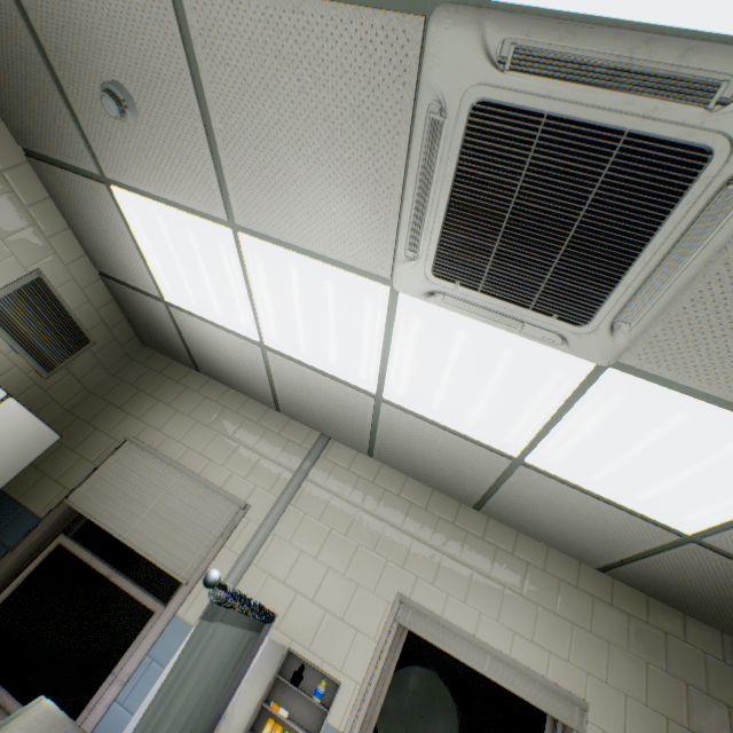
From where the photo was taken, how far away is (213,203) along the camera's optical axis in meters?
2.01

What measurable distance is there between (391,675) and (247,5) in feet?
12.1

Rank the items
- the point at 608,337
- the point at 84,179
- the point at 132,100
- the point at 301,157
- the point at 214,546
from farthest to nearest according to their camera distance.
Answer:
1. the point at 214,546
2. the point at 84,179
3. the point at 132,100
4. the point at 301,157
5. the point at 608,337

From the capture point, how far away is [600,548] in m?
2.63

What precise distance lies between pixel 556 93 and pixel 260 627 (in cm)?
273

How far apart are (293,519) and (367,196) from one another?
2.53 metres

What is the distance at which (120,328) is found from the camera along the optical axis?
3721 millimetres

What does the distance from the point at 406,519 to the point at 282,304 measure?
2018mm

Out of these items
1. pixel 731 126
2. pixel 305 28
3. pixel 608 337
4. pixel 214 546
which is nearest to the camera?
pixel 731 126

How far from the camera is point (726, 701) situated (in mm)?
2443

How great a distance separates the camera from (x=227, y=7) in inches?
51.0

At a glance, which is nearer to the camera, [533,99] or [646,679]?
[533,99]

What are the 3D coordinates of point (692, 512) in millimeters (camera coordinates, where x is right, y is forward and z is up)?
(1746, 1964, -782)

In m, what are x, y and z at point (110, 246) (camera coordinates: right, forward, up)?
(-2.00, 2.86, 0.93)

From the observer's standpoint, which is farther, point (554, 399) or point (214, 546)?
point (214, 546)

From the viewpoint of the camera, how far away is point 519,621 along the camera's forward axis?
2658 millimetres

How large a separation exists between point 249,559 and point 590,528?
2.46 m

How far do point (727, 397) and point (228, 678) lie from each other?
2.61 meters

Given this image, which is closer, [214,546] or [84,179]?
[84,179]

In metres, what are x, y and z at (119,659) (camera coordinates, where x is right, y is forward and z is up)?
(-1.68, 2.50, -2.00)

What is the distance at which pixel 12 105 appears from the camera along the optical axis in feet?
7.29

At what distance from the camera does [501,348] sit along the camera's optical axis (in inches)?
70.5

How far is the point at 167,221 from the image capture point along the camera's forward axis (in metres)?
2.30
